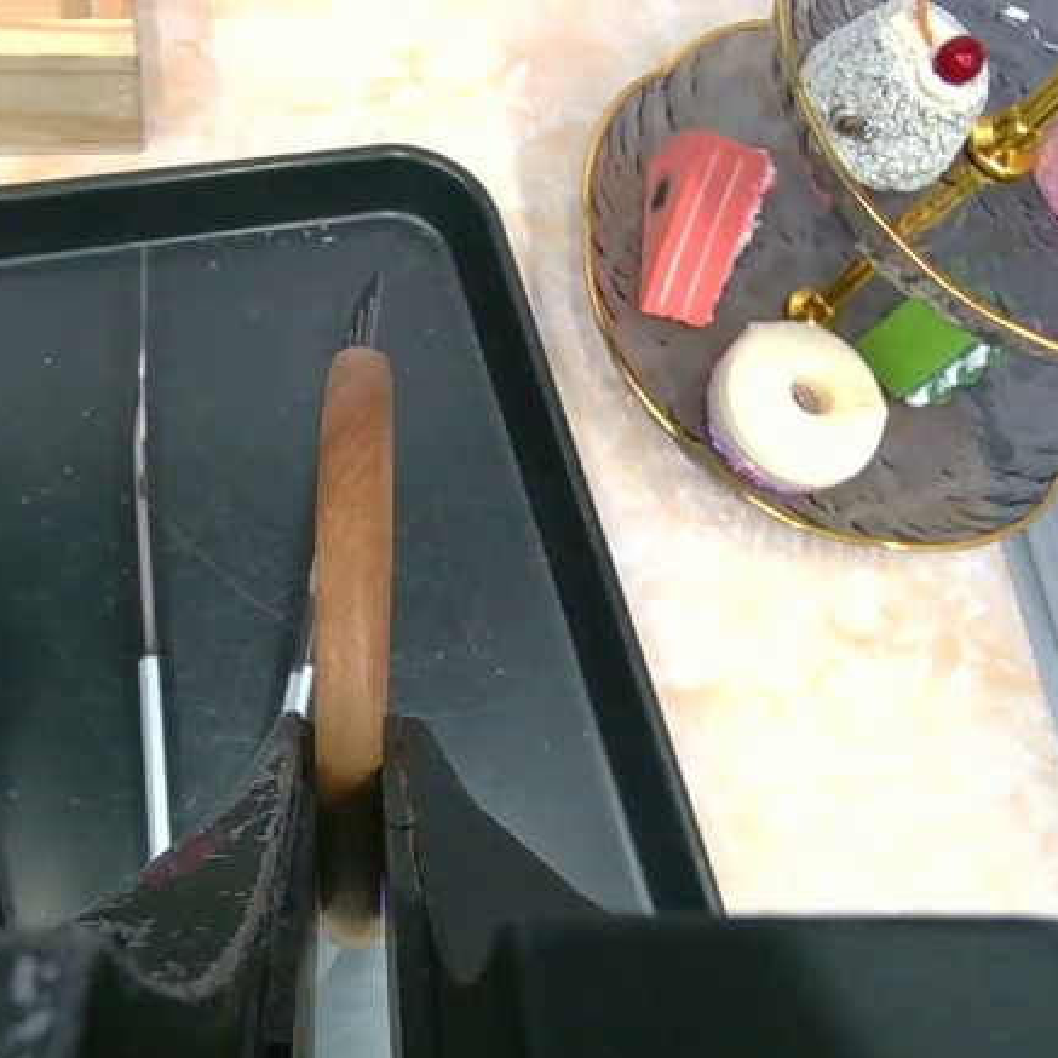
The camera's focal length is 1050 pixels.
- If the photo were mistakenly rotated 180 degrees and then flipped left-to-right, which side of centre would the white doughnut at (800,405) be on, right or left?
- Right.
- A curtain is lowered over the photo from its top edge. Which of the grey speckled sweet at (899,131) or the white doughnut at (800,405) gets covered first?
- The grey speckled sweet.
